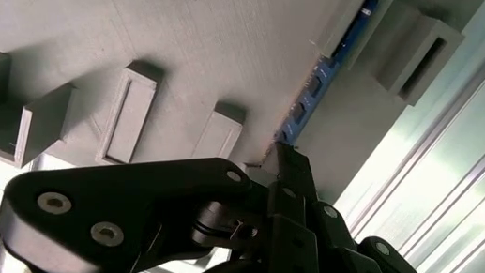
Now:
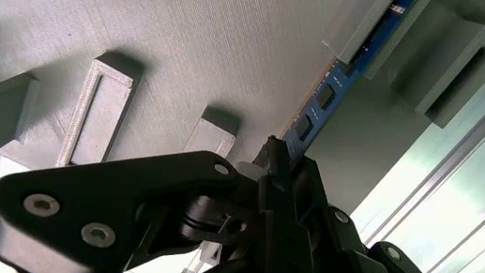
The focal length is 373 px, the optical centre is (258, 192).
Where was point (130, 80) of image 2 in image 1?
[154, 83]
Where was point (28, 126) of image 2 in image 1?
[70, 127]
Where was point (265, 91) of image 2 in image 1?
[265, 85]
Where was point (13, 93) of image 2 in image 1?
[58, 101]
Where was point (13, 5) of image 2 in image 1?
[57, 29]
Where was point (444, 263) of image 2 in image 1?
[433, 228]
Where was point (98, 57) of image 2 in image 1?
[127, 66]
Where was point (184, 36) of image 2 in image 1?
[196, 44]
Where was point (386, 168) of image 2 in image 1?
[373, 145]
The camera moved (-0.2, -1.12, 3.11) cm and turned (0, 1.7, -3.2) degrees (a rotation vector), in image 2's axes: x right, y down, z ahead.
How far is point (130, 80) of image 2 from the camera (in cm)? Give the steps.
In image 1: (154, 83)
Lens distortion: small
Without the rotation = (154, 83) rotated by (0, -1.7, 3.2) degrees = (148, 76)
Disparity in x = 148 − 130 = 18 px
Pixels from centre = 148 − 258 = -110 px
Depth = (focal length × move right − pixels from centre × move ahead) / disparity = (373 × (-0.2) − (-110) × 3.11) / 18 = (-74.6 − (-342.1)) / 18 = 267.5 / 18 = 14.9 cm
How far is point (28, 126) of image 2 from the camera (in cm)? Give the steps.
In image 1: (70, 127)
Lens distortion: small
Without the rotation = (70, 127) rotated by (0, -1.7, 3.2) degrees = (60, 115)
Disparity in x = 60 − 28 = 32 px
Pixels from centre = 60 − 258 = -198 px
Depth = (focal length × move right − pixels from centre × move ahead) / disparity = (373 × (-0.2) − (-198) × 3.11) / 32 = (-74.6 − (-615.78)) / 32 = 541.18 / 32 = 16.9 cm
